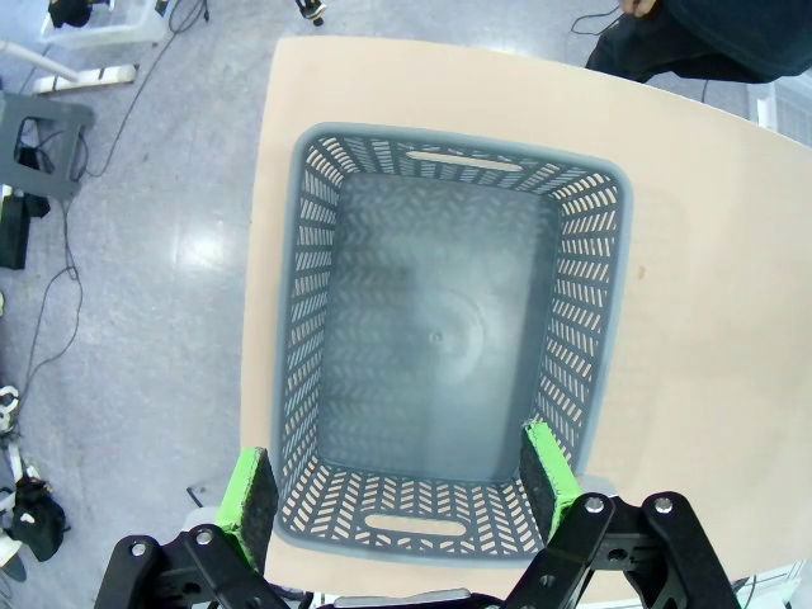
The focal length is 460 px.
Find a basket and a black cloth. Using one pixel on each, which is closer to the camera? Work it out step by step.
Basket: at (454, 263), depth: about 40.1 cm
Black cloth: at (641, 47), depth: about 66.0 cm
Compare the depths: 40.1 < 66.0
Closer: basket
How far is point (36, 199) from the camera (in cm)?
123.8
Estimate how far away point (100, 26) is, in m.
1.171
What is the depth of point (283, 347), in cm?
29.7
